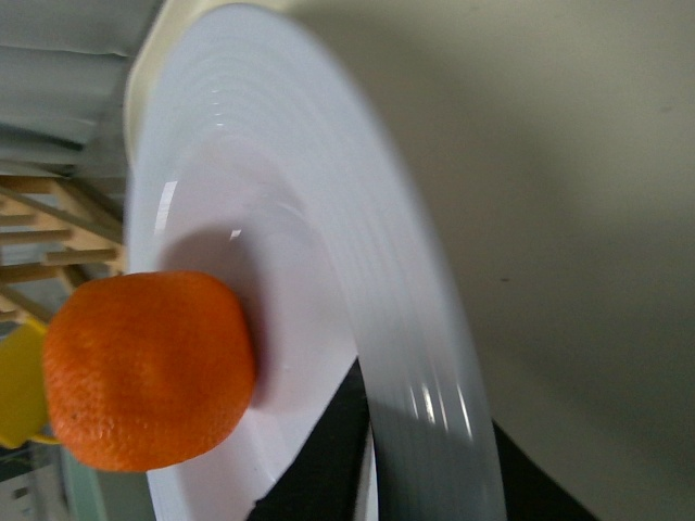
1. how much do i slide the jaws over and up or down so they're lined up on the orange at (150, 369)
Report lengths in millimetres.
66 millimeters to the left, 20 millimeters down
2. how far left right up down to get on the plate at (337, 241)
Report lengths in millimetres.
10 millimeters to the left, 33 millimeters up
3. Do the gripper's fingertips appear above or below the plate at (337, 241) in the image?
below
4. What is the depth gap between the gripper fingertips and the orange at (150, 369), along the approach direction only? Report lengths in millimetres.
18 millimeters
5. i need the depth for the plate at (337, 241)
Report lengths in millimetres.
80 millimeters
